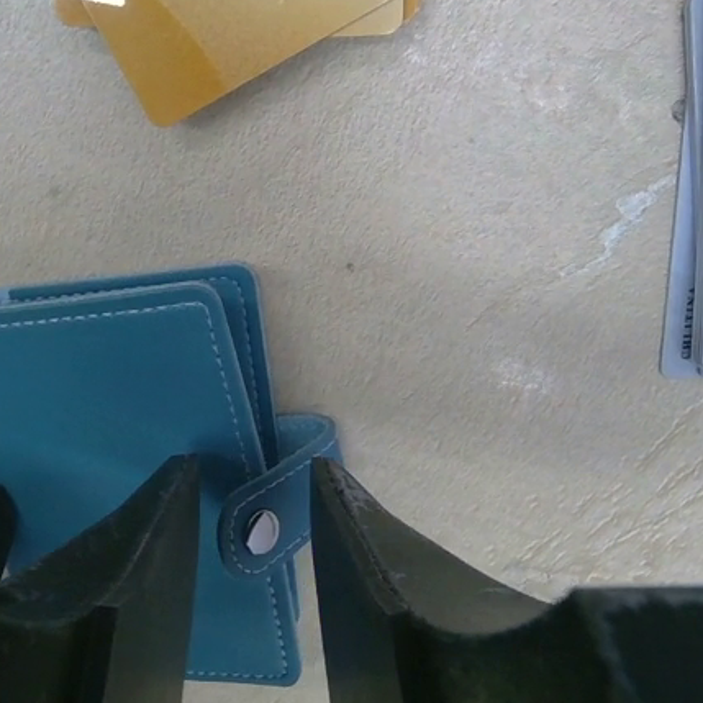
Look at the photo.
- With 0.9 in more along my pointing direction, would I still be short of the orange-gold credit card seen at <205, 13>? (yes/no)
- Yes
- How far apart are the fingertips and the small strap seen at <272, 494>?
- 1.0 cm
